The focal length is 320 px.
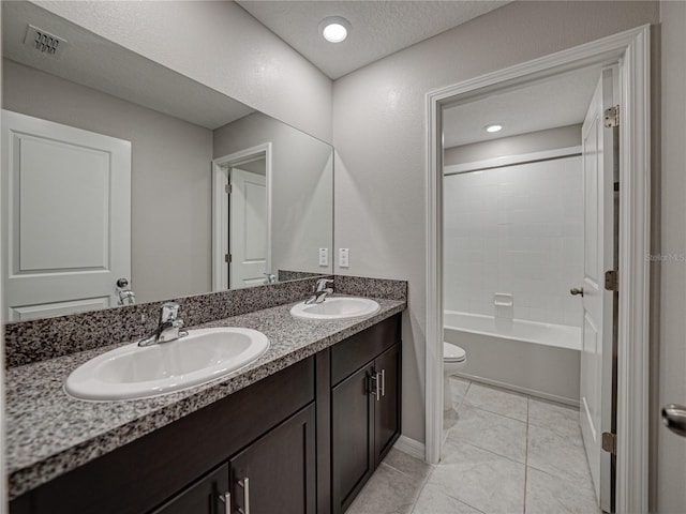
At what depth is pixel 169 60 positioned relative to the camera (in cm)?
128

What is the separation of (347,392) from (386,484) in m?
0.61

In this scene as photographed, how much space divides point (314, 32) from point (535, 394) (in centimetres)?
283

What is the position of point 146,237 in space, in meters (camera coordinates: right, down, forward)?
(-0.77, -0.08, 1.26)

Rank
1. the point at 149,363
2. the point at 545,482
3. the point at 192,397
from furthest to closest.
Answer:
the point at 545,482, the point at 149,363, the point at 192,397

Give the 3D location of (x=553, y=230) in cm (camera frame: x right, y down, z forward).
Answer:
(193, -24, 295)

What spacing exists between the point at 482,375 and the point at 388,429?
1.29 m

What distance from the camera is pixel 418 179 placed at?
1.77m

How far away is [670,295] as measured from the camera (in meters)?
1.14

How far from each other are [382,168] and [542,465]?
1.83m

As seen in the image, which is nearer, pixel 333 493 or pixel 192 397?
pixel 192 397

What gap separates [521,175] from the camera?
3074 mm

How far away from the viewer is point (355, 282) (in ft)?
6.68

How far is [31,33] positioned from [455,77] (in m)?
1.69

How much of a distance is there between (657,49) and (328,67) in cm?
155

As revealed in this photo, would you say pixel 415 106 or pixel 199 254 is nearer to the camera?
pixel 199 254

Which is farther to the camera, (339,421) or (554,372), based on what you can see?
(554,372)

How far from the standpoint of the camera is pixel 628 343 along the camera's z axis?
1.27 m

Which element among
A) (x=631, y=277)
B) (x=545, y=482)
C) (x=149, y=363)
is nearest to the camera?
(x=149, y=363)

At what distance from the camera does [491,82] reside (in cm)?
156

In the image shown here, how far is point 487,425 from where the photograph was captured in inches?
81.4

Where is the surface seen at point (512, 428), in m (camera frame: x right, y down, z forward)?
(1.07, 1.08, 2.03)

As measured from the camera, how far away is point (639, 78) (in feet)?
4.05
